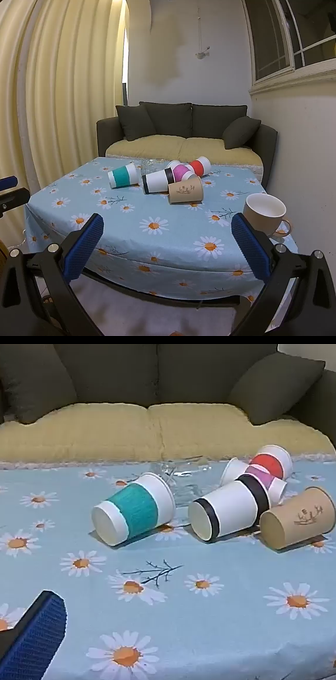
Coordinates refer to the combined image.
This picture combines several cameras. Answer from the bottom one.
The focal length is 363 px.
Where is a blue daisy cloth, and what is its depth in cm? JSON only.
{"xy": [153, 588], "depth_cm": 37.4}
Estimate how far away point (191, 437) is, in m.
1.083
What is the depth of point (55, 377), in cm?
118.6
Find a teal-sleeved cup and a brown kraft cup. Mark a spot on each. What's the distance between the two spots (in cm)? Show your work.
Teal-sleeved cup: at (133, 516), depth ≈ 43.5 cm
Brown kraft cup: at (297, 518), depth ≈ 44.8 cm
Difference in the image plane ≈ 20.4 cm
Depth difference = 44.8 - 43.5 = 1.3 cm
Distance = sqrt(difference in the image plane^2 + depth difference^2) = sqrt(20.4^2 + 1.3^2) = 20.4 cm
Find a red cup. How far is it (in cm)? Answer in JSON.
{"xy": [268, 463], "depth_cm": 61.0}
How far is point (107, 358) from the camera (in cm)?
135.7
